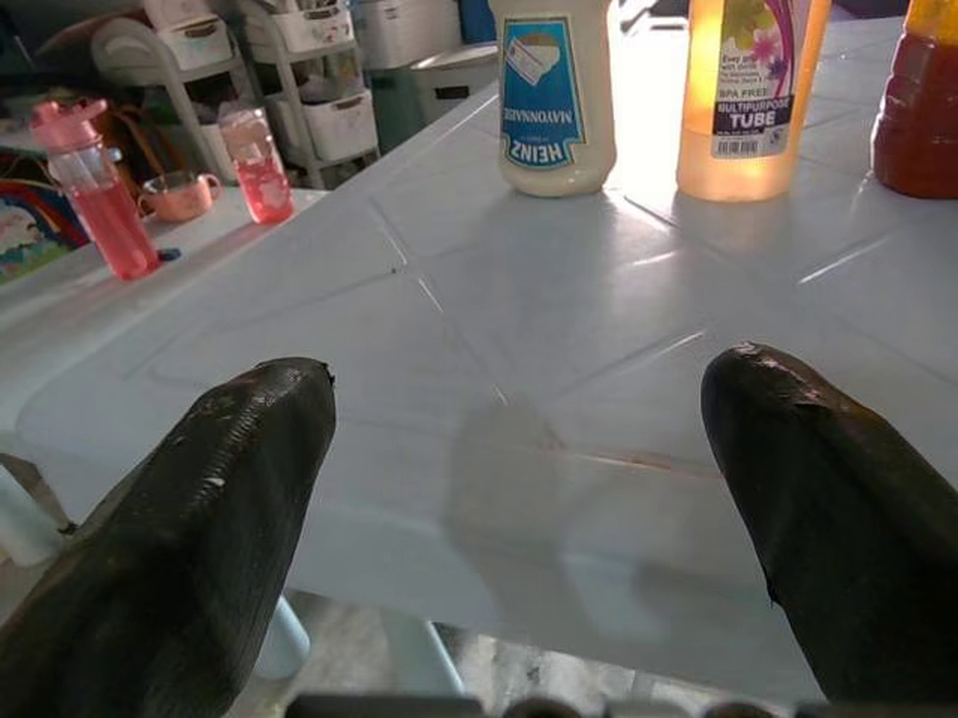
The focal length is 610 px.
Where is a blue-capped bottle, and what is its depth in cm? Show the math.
Location: (557, 145)
Edge pixels: (500, 98), (611, 95)
Size in pixels = √((611 - 500)² + (98 - 95)²) = 111 px
True size ≈ 5.5 cm
Distance = focal length × true size / size in pixels = 610 × 5.5 / 111 = 30.2 cm
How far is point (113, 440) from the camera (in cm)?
18.8
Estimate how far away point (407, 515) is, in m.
0.15
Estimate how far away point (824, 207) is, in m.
0.27
